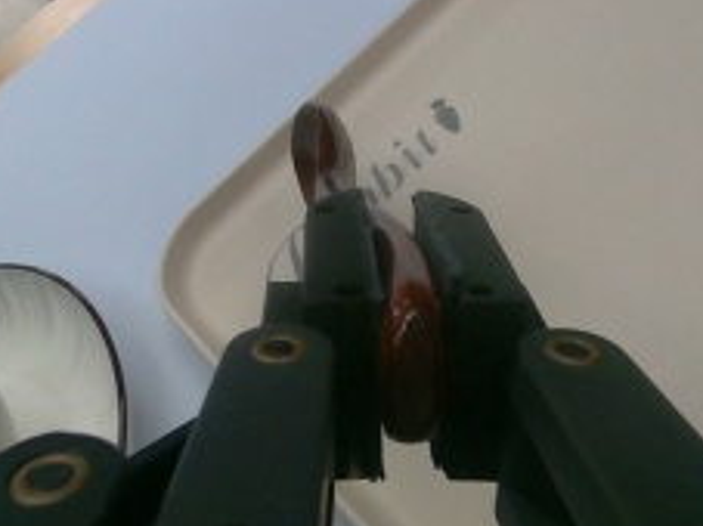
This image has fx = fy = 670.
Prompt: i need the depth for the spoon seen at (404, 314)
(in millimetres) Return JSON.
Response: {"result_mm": 89}

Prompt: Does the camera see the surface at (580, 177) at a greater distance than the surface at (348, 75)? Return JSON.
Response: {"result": false}

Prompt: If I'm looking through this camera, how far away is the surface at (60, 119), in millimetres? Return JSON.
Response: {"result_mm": 361}

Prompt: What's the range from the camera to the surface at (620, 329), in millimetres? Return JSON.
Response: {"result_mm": 190}

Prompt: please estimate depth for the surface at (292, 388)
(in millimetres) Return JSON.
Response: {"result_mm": 71}

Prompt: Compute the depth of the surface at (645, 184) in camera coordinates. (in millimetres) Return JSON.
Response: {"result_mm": 211}

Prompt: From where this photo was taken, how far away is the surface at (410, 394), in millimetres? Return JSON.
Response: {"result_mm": 89}

